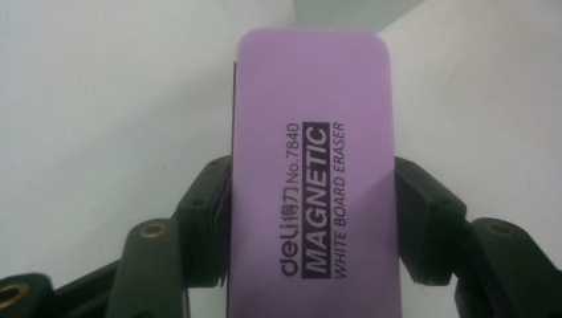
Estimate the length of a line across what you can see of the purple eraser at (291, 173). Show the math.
Actual size ~ 4.7 cm
Edge pixels: (233, 173), (393, 173)
Size in the image = 393 - 233 = 160 px
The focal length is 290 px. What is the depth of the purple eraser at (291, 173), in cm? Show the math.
Depth = focal length * actual size / size in the image = 290 * 4.7 / 160 = 8.5 cm
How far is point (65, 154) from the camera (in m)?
0.159
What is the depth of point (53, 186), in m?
0.151
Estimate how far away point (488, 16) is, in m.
0.238
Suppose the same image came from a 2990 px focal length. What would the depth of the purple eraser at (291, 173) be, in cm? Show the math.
Depth = focal length * actual size / size in the image = 2990 * 4.7 / 160 = 87.8 cm
